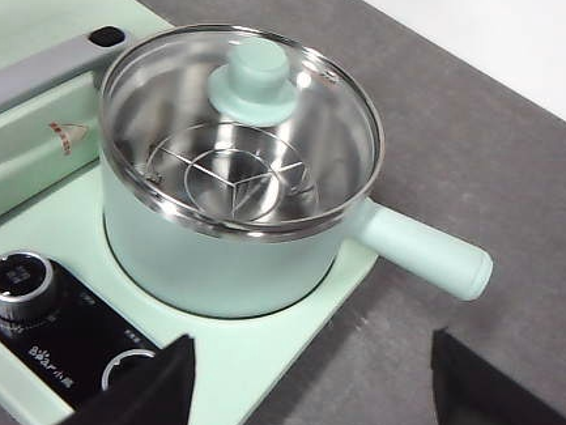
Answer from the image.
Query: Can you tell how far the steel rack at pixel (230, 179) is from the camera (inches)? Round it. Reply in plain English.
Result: From where the picture was taken, the steel rack at pixel (230, 179) is about 15 inches away.
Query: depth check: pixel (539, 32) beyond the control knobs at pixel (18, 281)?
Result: Yep.
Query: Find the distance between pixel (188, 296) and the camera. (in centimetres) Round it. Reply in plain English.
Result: From the lens, pixel (188, 296) is about 33 centimetres away.
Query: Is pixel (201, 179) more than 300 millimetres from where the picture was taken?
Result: Yep.
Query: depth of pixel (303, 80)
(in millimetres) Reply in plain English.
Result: Pixel (303, 80) sits 361 millimetres from the camera.
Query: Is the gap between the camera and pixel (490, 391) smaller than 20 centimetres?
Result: Yep.
